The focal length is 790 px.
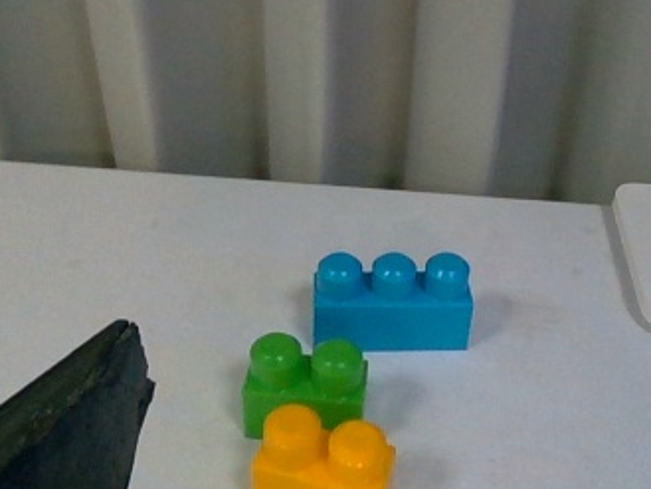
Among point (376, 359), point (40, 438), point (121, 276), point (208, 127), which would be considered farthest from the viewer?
point (208, 127)

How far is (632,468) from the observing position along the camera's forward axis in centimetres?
42.3

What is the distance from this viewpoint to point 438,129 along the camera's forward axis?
0.663 meters

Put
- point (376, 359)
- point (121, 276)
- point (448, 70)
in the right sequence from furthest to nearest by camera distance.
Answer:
point (448, 70) > point (121, 276) > point (376, 359)

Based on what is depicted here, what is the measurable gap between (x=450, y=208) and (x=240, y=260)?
0.178 m

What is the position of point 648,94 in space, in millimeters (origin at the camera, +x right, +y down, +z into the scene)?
(261, -121, 614)

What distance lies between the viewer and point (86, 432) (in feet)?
0.278

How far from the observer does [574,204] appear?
648 mm

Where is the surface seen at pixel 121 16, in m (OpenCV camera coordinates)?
(-0.160, -0.180, 0.626)

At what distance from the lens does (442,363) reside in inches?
19.17

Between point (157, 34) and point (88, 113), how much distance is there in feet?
0.440

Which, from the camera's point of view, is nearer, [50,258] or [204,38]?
[50,258]

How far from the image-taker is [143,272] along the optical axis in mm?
562

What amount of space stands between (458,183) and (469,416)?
28.3cm

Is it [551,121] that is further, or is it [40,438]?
[551,121]

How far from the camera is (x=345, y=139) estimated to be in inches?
27.32

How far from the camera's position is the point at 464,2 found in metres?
0.593

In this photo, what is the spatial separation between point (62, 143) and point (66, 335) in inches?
11.80

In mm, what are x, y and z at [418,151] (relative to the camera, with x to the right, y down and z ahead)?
(82, -81, 684)

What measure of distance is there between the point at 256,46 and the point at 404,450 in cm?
38.0

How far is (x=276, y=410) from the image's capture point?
38.4 cm

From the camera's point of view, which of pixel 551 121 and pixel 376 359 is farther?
pixel 551 121

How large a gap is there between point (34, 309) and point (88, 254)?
0.061 metres
